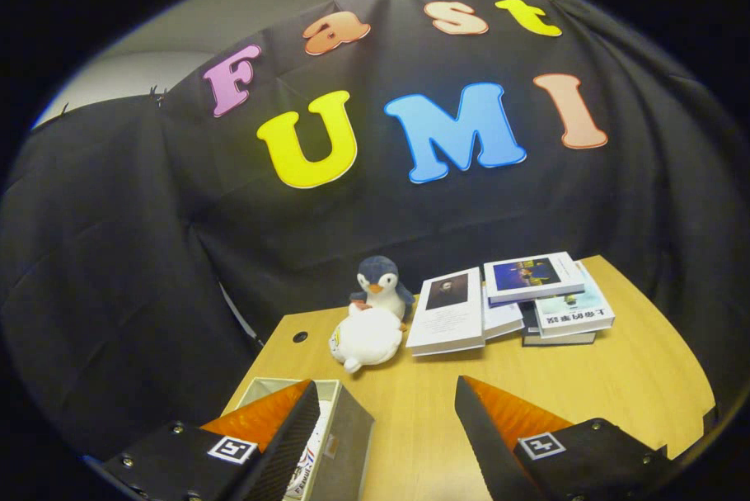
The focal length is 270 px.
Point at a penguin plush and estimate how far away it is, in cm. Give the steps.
Position in the image: (384, 294)
Opposite edges: (358, 273), (412, 303)
Size in the image = sqrt((412 - 358)^2 + (303 - 273)^2) = 62 px
Actual size: about 16.6 cm
Distance = focal length * actual size / size in the image = 270 * 16.6 / 62 = 72.3 cm
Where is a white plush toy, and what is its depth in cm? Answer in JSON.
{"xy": [366, 337], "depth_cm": 59.7}
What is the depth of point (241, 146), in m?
0.730
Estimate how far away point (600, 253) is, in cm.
72.8
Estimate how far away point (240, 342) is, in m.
1.095
